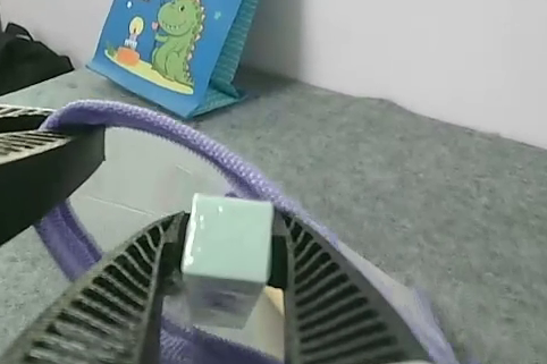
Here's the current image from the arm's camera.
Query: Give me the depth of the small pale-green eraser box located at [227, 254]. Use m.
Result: Approximately 0.114 m
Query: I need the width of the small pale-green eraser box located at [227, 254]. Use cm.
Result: Approximately 2.0 cm
